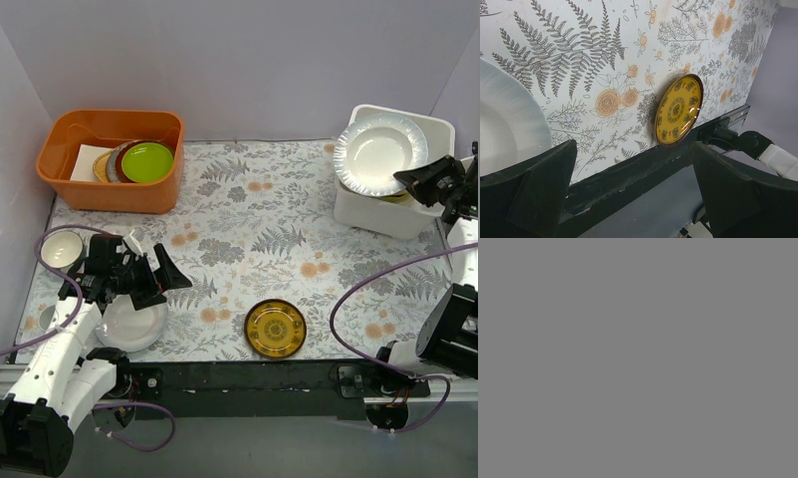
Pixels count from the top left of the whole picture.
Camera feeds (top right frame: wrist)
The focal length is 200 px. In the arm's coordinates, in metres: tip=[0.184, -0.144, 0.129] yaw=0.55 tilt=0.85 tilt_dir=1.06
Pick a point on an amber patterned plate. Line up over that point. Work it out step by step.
Amber patterned plate: pixel (678, 109)
Going straight down, the gripper lands at: (563, 102)
Error right in the image ≈ 0.230 m
Error up in the image ≈ -0.082 m
Image right, in the arm's axes = (cos(yaw), sin(yaw)) = (cos(0.55), sin(0.55)) = (0.853, 0.523)
Image up, in the arm's axes = (-sin(yaw), cos(yaw)) = (-0.523, 0.853)
Move = error right × image right + error up × image up = 0.230 × (0.853, 0.523) + (-0.082) × (-0.523, 0.853) = (0.239, 0.050) m
New position = tip + move = (0.184, -0.144) + (0.239, 0.050) = (0.423, -0.094) m
Distance to move = √(0.239² + 0.050²) = 0.244 m
Already lined up (within 0.02 m)? 0.244 ≥ 0.02, so no
